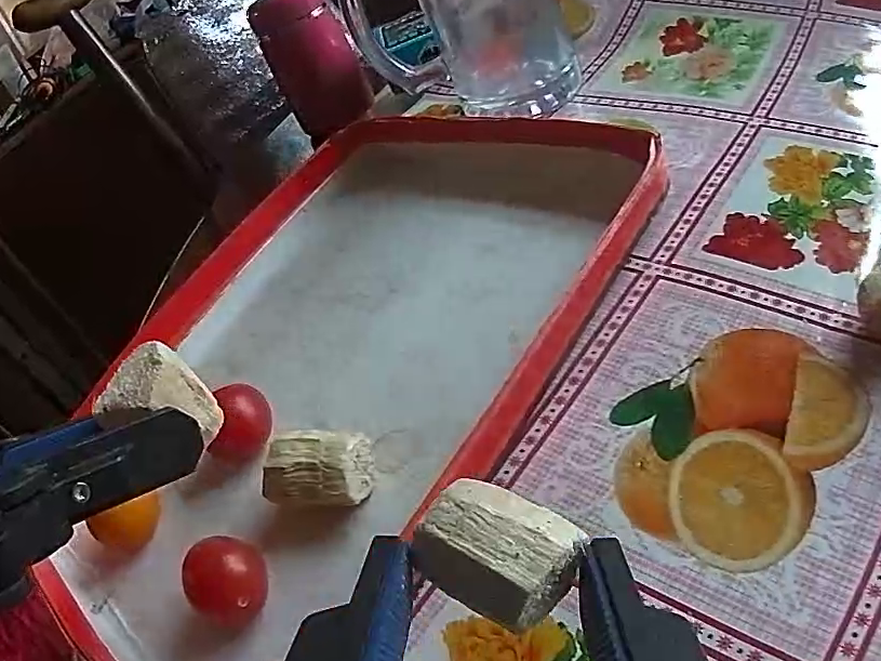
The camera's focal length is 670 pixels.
If the picture were rotated 270 degrees clockwise, would the red tomato at <224, 574> appear below or above the beige cut chunk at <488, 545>?
Below.
In a right-to-left scan of the image, is the red tomato at <224, 574> met after or before the midpoint?
After.
